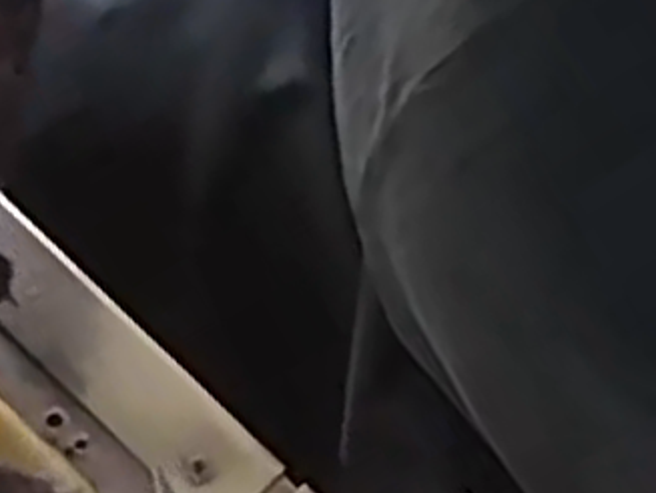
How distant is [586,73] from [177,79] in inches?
8.01

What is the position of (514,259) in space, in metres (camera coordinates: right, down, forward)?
(0.043, 0.003, 0.335)

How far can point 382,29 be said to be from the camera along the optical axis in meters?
0.38

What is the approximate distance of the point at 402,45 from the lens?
36.8cm

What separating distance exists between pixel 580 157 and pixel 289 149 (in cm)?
17.5

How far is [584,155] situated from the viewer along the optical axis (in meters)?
0.31

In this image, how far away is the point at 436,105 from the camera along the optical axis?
1.146 ft

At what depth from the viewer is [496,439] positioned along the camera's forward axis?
377mm

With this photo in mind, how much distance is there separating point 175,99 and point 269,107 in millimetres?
34

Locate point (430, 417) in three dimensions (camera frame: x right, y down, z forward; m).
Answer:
(0.031, 0.052, 0.432)

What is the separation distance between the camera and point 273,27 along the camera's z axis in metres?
0.47

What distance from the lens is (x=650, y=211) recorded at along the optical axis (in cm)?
29.8

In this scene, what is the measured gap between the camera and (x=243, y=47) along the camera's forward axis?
1.543 ft

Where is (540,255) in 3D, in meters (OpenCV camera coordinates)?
(0.048, 0.002, 0.326)

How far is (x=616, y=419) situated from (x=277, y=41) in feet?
0.64

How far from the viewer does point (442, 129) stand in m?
0.35

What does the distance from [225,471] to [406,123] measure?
10.2cm
